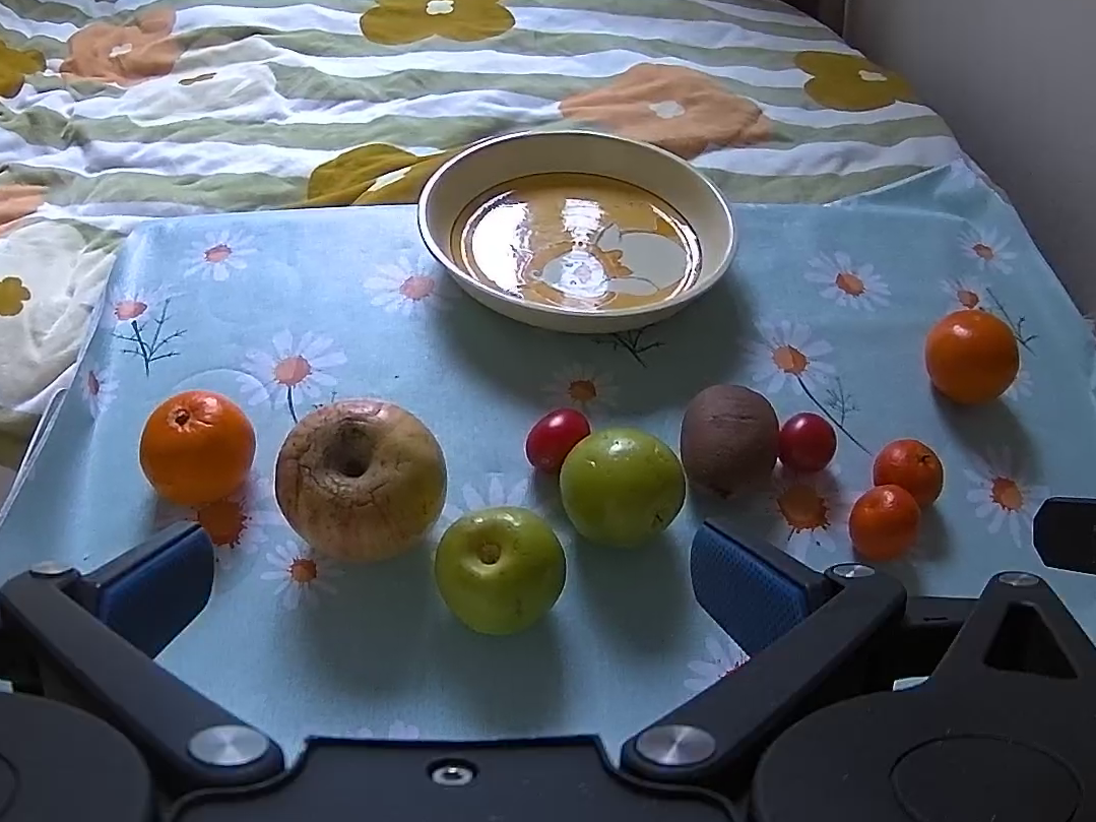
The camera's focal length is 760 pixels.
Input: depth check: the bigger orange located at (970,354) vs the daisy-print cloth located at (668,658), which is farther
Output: The bigger orange
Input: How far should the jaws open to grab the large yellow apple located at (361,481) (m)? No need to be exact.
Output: 0.07 metres
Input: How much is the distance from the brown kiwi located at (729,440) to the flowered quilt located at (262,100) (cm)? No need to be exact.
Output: 92 centimetres
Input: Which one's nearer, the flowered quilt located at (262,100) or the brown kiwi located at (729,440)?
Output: The brown kiwi
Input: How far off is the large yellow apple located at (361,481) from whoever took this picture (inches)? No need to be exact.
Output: 12 inches
